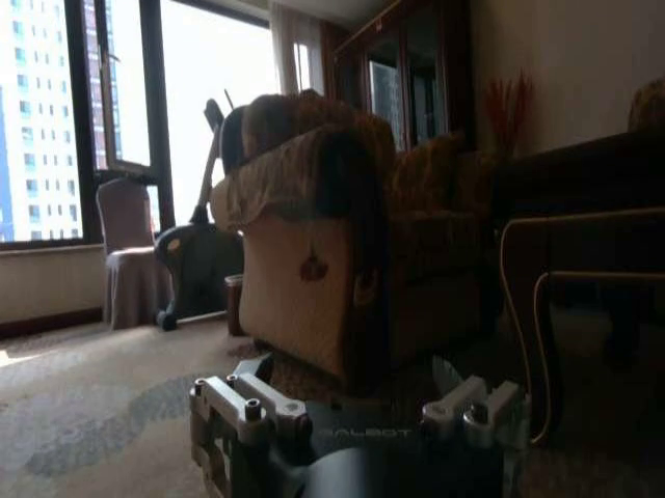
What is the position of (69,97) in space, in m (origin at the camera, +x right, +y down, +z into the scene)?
(-2.180, -0.959, 2.707)

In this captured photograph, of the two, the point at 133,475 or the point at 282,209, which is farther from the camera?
the point at 282,209

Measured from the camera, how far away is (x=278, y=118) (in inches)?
60.87

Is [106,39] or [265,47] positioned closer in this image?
[106,39]

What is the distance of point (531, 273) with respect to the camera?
2.494 feet

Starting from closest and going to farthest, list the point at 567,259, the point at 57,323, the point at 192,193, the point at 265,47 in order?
the point at 567,259 < the point at 57,323 < the point at 192,193 < the point at 265,47

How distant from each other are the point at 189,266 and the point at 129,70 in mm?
1609

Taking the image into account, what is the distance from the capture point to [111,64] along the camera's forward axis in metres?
2.724

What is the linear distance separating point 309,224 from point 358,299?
263mm

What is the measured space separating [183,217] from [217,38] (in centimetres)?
144.1

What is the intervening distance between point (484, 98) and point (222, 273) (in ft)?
7.900

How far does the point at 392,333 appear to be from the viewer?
115.7cm

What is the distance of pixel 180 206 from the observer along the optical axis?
317.8 centimetres

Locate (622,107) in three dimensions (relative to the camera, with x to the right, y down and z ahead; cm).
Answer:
(181.0, -70.6, 214.4)

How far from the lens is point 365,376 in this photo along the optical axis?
107.5 centimetres

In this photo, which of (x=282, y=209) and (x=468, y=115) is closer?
(x=282, y=209)

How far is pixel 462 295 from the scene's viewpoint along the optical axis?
140.8cm

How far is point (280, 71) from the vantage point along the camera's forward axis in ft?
12.121

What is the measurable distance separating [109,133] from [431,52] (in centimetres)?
271.0

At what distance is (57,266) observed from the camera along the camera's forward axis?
246.2 cm

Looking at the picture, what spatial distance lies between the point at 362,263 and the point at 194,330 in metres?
1.431

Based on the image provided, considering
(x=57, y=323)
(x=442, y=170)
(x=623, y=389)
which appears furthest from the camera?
(x=57, y=323)

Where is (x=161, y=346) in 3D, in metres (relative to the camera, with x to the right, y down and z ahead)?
(-0.951, 0.368, 1.807)
